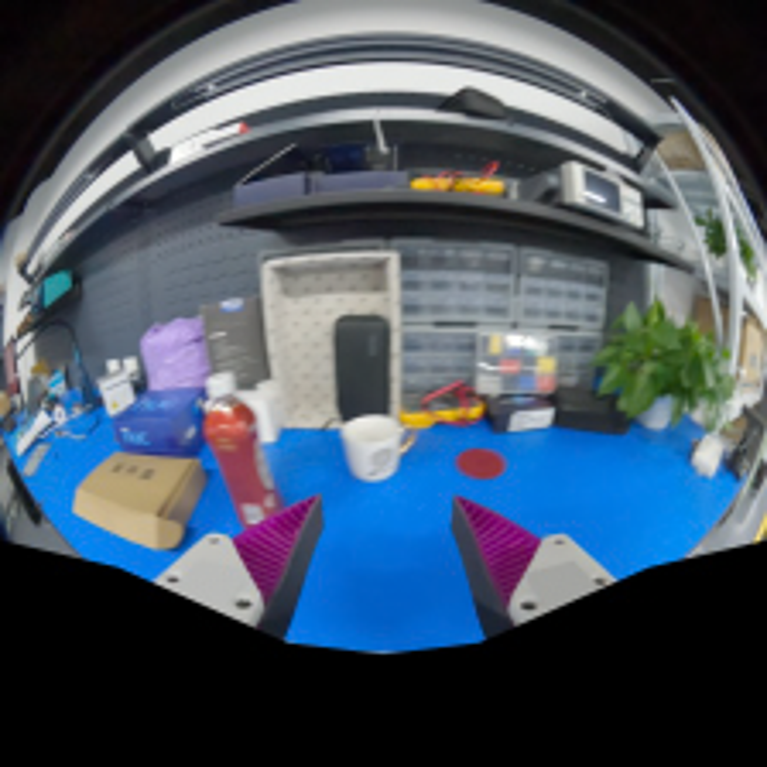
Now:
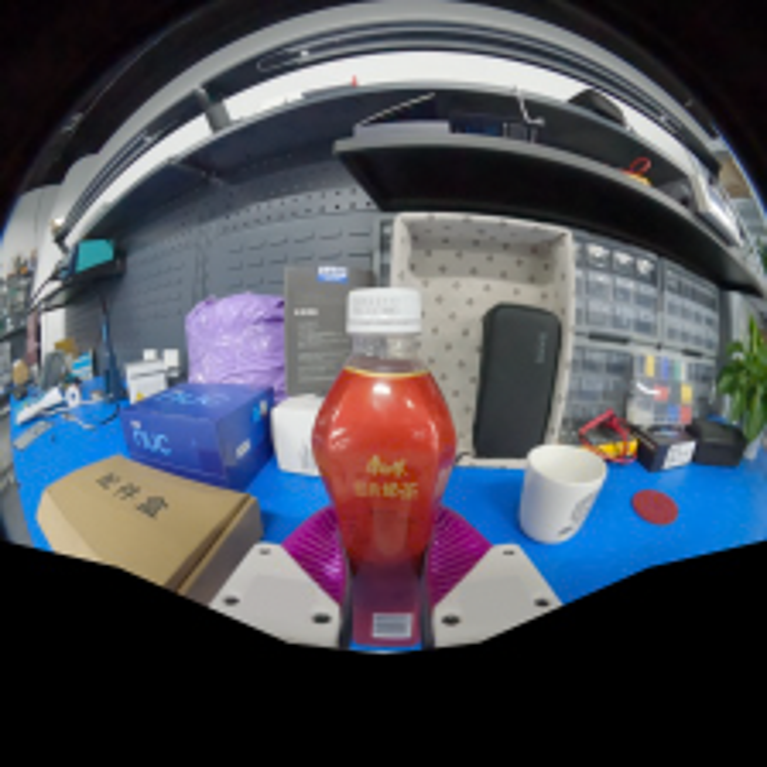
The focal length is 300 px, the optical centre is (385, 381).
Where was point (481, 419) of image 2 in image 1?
[337, 396]
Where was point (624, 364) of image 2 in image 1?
[473, 344]
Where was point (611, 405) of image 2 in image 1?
[462, 377]
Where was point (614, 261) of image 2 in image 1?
[460, 260]
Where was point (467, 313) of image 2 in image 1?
[327, 320]
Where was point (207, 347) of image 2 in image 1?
[159, 364]
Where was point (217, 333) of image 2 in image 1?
[164, 354]
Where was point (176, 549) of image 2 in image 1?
[162, 491]
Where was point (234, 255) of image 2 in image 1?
[169, 276]
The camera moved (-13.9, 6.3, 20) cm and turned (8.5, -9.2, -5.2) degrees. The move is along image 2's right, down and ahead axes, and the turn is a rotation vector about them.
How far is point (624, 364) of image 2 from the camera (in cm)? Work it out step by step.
Match in image 1: (473, 344)
Lens distortion: too large to triangulate
Estimated depth: about 42.0 cm
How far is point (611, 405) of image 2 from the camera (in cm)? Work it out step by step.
Match in image 1: (462, 377)
Lens distortion: too large to triangulate
Estimated depth: about 44.1 cm
